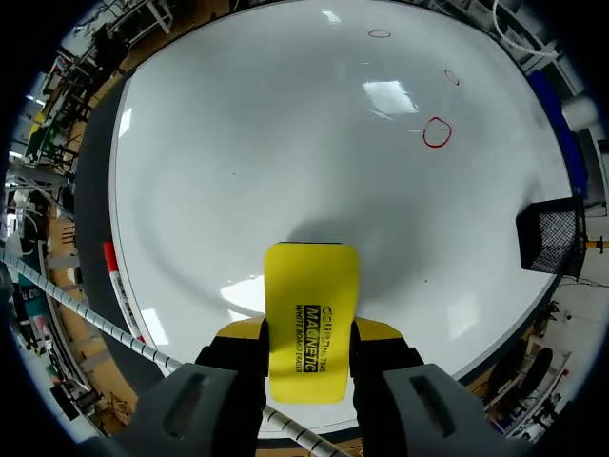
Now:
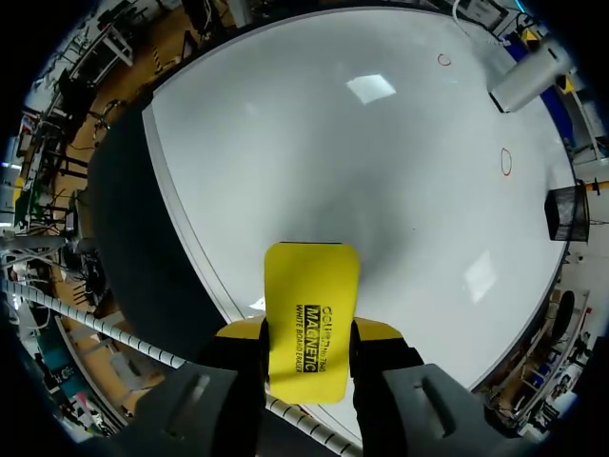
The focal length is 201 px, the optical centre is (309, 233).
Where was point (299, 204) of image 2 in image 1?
[163, 147]
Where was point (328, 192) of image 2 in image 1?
[181, 139]
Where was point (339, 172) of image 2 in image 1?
[193, 125]
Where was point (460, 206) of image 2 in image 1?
[310, 160]
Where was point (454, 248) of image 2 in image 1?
[286, 208]
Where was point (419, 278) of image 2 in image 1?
[229, 228]
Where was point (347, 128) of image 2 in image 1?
[217, 91]
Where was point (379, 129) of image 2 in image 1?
[242, 89]
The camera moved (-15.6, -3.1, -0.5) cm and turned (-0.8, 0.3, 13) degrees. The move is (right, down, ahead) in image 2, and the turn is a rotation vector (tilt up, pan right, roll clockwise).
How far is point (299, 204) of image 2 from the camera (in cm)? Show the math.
In image 1: (163, 147)
Lens distortion: too large to triangulate
Estimated depth: about 15.2 cm
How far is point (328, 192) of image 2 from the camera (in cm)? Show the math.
In image 1: (181, 139)
Lens distortion: too large to triangulate
Estimated depth: about 15.2 cm
